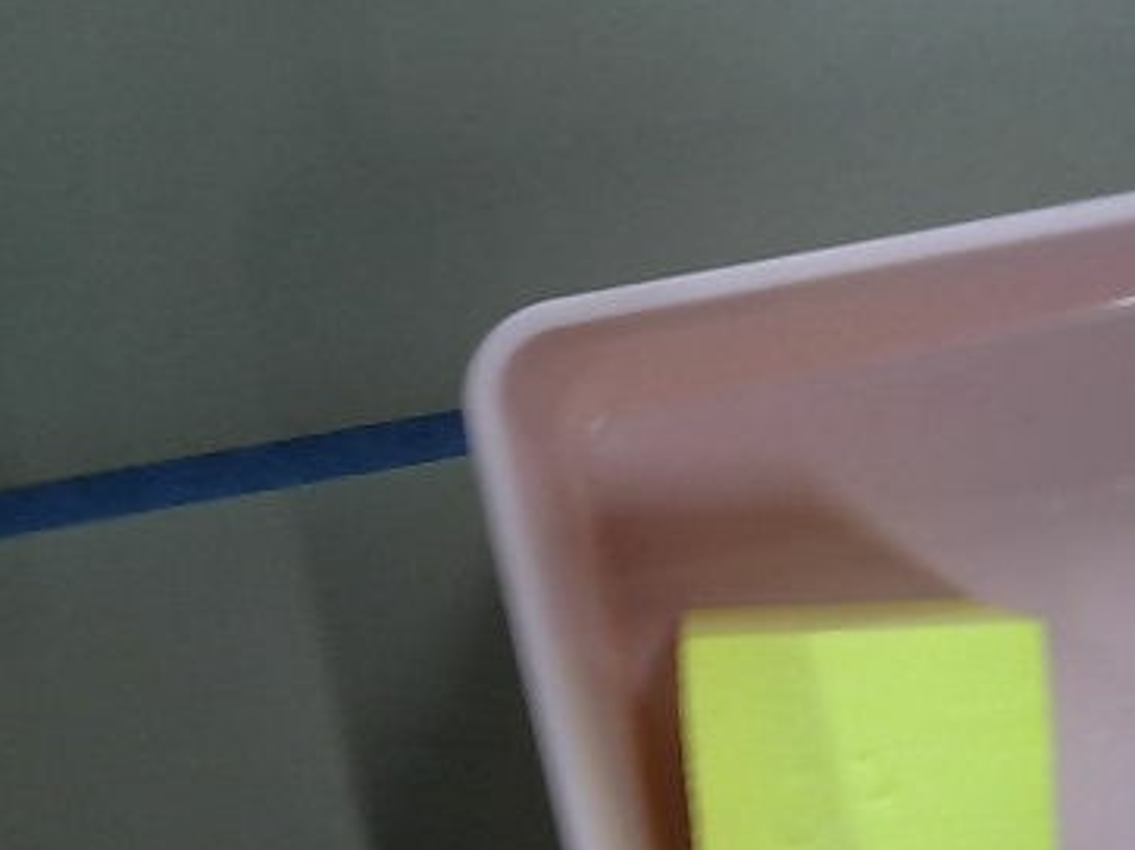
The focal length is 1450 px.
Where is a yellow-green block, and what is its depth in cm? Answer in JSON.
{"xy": [870, 745], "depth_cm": 25.0}
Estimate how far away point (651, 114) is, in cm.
31.7
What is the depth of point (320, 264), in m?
0.311
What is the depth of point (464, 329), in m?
0.312
